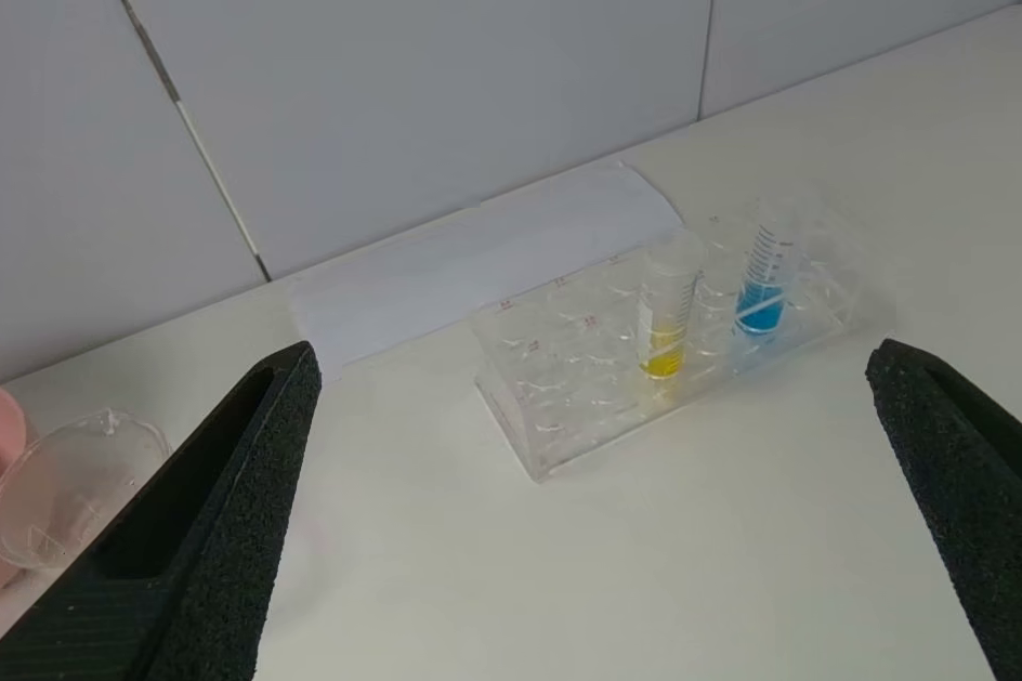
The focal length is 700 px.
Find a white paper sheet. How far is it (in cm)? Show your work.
Location: (383, 296)
Endpoints: (301, 332), (647, 182)
Size in the image = sqrt((647 - 301)**2 + (332 - 182)**2) = 377 px
Real size ~ 30.3 cm
Depth = focal length * real size / size in the image = 700 * 30.3 / 377 = 56.3 cm
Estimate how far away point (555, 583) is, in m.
0.387
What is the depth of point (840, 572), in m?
0.379
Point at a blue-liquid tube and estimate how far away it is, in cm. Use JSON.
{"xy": [773, 258], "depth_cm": 39.0}
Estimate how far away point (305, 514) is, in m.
0.422
